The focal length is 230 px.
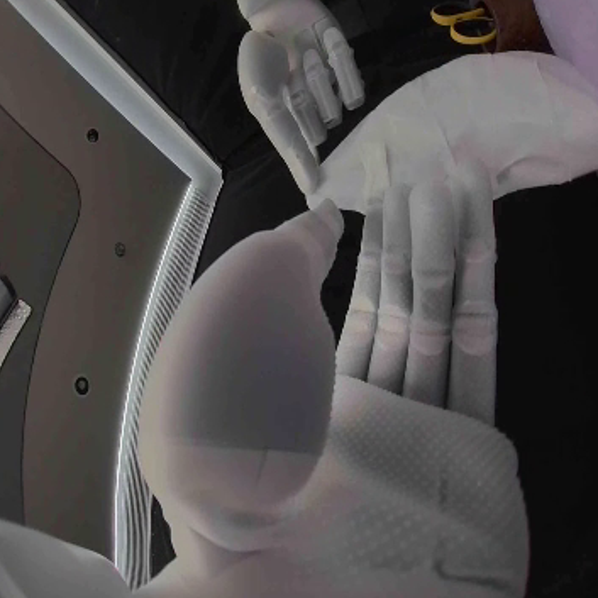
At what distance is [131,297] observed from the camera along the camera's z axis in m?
1.112

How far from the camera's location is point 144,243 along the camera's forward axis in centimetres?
116.0

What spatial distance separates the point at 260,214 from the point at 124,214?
794mm

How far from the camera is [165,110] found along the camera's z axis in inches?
45.82

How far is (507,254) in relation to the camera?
41.0cm

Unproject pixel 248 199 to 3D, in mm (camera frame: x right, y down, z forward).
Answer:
(-292, -446, 1238)

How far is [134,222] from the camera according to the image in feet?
3.633

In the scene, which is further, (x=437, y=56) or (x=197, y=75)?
(x=197, y=75)

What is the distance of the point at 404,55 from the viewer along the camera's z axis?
0.735 meters

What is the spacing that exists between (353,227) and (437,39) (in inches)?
32.31

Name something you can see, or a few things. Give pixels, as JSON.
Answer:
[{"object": "white mask", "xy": [502, 117]}]

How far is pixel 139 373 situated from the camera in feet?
3.718

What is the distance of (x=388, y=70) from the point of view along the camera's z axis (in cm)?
78.8

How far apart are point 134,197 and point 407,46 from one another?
1.564 m

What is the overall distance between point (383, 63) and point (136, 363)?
179.7cm

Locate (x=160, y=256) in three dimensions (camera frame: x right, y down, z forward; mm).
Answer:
(-826, -184, 1230)

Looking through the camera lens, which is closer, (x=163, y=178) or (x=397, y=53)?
(x=397, y=53)
